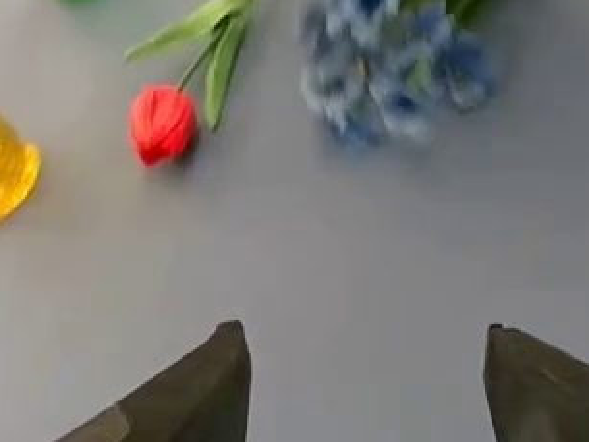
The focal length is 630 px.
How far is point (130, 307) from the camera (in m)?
0.31
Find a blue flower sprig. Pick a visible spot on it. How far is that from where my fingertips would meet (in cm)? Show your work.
Where the fingertips would meet: at (370, 352), depth ≈ 11.0 cm
Blue flower sprig: at (394, 62), depth ≈ 30.7 cm
Forward = object depth − fingertip depth = 30.7 − 11.0 = 19.7 cm
Right of the fingertips ≈ 3.0 cm
Down from the fingertips ≈ -10.8 cm
Straight-line distance = √(forward² + right² + down²) = √(19.7² + 3.0² + (-10.8)²) = 22.7 cm
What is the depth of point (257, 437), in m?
0.26
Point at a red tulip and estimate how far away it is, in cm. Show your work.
Pixel: (163, 109)
Edges: (129, 130), (194, 117)
Size in pixels = √((194 − 129)² + (130 − 117)²) = 66 px
True size ≈ 3.5 cm
Distance from the camera = focal length × true size / size in pixels = 630 × 3.5 / 66 = 33.4 cm
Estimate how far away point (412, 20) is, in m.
0.31
